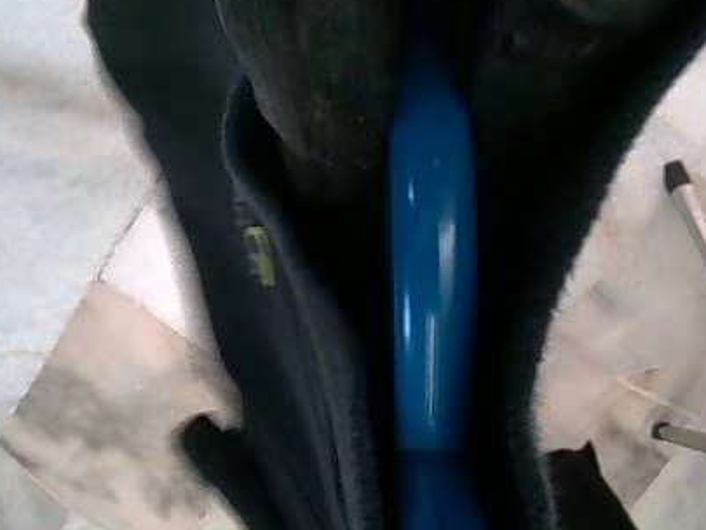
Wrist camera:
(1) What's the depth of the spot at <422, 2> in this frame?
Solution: 0.066 metres.
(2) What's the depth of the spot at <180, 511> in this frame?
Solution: 1.051 metres.
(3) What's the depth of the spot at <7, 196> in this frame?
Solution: 0.781 metres.
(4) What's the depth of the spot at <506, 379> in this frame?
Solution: 0.073 metres.
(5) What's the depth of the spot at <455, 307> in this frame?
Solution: 0.070 metres.
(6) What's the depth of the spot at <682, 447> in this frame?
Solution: 1.032 metres.
